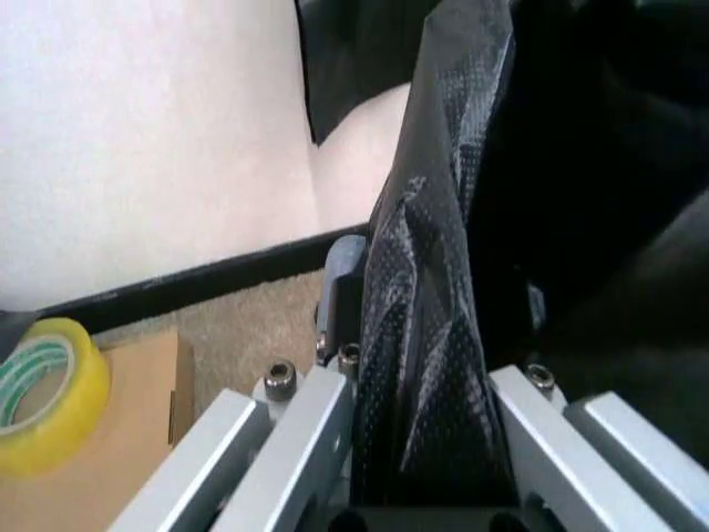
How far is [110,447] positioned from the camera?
0.37 metres

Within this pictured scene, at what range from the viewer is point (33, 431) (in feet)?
1.12

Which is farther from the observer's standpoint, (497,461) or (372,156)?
(372,156)

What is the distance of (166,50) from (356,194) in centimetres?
27.5

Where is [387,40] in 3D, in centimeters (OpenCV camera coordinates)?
(3.9, -19.4, 40.6)

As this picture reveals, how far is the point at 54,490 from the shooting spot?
1.137 feet

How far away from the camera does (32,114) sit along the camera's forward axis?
0.36m

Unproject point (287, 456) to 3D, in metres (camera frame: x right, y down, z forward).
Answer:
(-0.012, 0.027, 0.068)

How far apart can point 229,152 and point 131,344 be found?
21.9cm

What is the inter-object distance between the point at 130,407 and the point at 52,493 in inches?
3.27

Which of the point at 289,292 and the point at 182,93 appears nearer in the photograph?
the point at 182,93

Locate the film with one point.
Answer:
(427, 365)

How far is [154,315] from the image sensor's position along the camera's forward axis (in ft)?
1.76

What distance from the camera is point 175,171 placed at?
43.6 cm

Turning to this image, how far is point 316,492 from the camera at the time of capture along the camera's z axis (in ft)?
0.24

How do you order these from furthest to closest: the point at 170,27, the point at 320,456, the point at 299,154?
the point at 299,154
the point at 170,27
the point at 320,456

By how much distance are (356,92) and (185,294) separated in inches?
13.26

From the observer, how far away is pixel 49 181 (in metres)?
0.40
